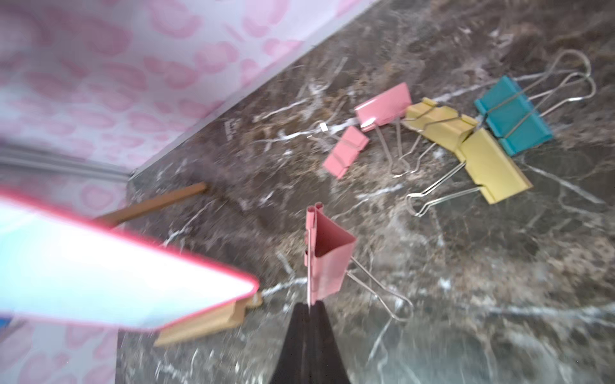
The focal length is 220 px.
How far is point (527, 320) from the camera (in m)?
0.15
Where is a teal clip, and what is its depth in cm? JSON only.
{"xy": [513, 119], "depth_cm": 16.0}
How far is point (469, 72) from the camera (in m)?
0.19
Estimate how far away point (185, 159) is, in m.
0.46
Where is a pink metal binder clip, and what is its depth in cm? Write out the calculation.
Location: (351, 144)
Edge pixels: (335, 144), (355, 159)
Span in the image = √((355 - 335)² + (159 - 144)²) = 25 px
Real span ≈ 2.6 cm
Distance = focal length · real span / span in the image = 220 · 2.6 / 25 = 22.9 cm
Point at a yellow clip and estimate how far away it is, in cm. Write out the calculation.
Location: (443, 124)
Edge pixels: (429, 139), (447, 106)
Span in the image = √((447 - 429)² + (139 - 106)²) = 38 px
Real span ≈ 3.2 cm
Distance = focal length · real span / span in the image = 220 · 3.2 / 38 = 18.5 cm
